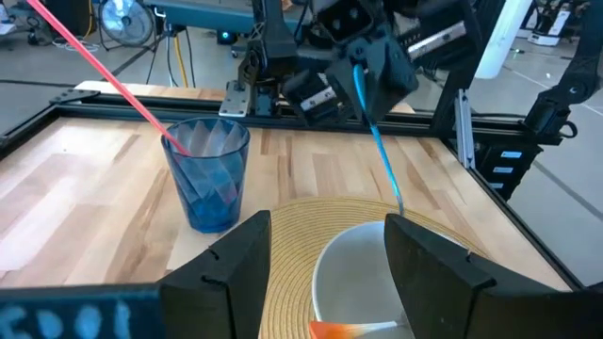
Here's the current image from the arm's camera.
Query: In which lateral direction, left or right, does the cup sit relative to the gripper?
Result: Left
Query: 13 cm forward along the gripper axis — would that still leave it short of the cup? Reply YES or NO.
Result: YES
